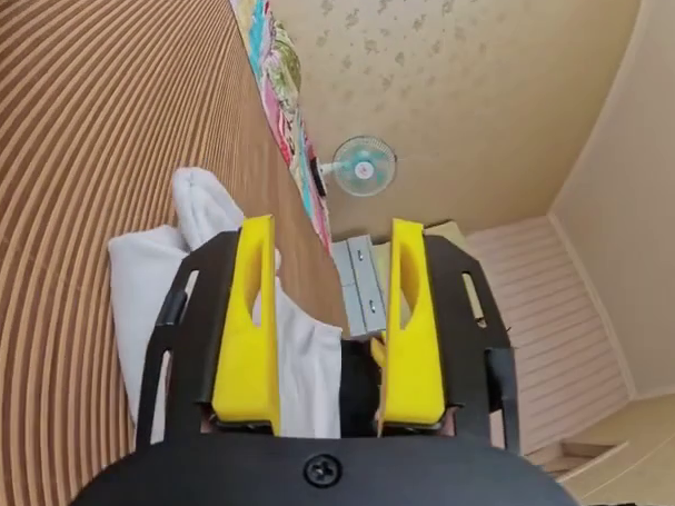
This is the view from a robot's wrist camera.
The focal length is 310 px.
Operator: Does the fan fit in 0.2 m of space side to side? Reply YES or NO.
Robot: NO
